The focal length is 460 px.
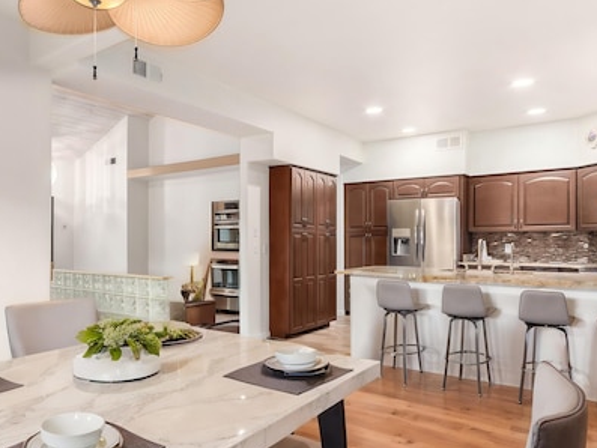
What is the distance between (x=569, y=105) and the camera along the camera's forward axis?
18.8ft

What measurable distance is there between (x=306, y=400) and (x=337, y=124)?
5.37 metres

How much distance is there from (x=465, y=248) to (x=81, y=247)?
7.40m

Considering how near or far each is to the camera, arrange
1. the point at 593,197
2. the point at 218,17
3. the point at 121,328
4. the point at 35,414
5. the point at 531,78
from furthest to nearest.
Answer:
1. the point at 593,197
2. the point at 531,78
3. the point at 218,17
4. the point at 121,328
5. the point at 35,414

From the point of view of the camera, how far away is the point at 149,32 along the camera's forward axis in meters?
1.76

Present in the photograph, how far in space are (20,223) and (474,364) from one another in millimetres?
3859

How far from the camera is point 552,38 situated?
3.87 m

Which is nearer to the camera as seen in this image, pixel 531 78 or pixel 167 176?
pixel 531 78

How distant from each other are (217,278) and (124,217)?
2.26 m

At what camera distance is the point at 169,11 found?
1683 millimetres

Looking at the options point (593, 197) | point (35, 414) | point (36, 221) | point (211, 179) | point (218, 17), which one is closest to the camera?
point (35, 414)

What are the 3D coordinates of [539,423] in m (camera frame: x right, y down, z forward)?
(0.41, 0.35, 0.85)

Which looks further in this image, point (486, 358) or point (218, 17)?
point (486, 358)

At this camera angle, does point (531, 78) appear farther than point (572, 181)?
No

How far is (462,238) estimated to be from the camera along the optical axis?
263 inches

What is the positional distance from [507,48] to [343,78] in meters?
1.34

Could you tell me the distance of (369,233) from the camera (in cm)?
738

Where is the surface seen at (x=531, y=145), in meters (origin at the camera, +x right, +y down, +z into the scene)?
(2.99, -1.02, 6.61)

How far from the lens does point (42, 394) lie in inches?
50.4

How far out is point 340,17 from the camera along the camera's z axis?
3.32 meters

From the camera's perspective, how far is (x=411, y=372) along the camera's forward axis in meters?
4.43

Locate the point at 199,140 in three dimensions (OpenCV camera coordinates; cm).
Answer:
(-181, -150, 821)

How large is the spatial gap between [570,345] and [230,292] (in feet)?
16.7
